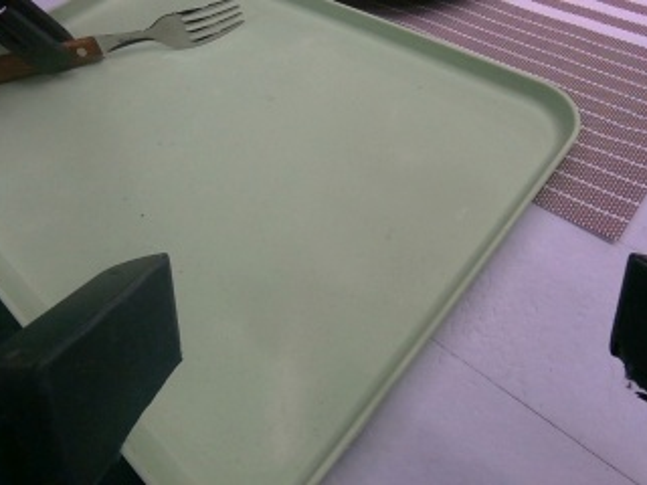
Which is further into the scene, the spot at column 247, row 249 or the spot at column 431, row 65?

The spot at column 431, row 65

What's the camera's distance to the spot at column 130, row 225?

9.3 in

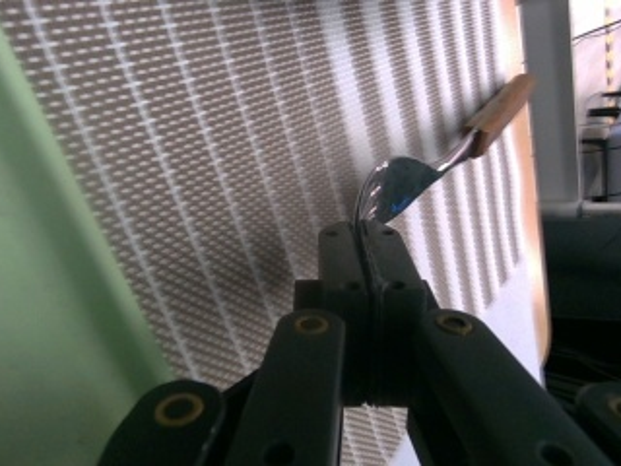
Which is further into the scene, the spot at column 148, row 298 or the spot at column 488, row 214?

The spot at column 488, row 214

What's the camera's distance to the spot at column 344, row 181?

4.8 in

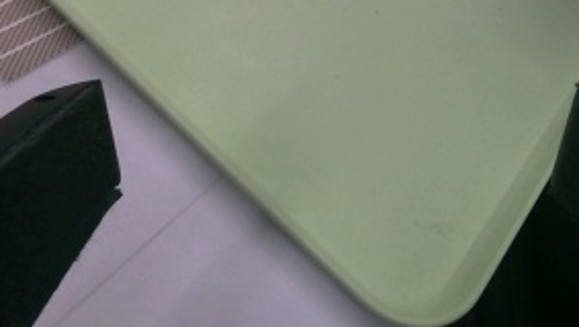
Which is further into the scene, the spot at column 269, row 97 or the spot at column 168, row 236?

The spot at column 269, row 97

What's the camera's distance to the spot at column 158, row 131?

7.6 in

